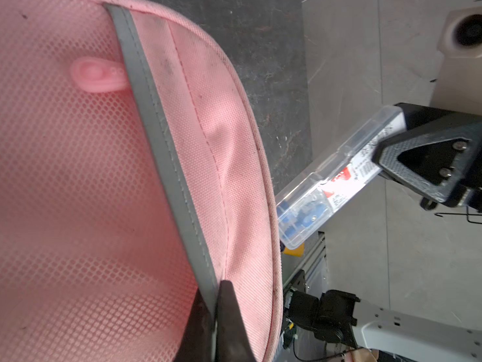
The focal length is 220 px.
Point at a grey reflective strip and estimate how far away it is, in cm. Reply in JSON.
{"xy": [138, 71], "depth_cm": 7.6}
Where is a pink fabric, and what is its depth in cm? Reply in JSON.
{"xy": [30, 145], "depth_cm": 7.5}
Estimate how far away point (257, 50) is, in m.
0.457
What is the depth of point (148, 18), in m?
0.093
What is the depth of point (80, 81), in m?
0.079
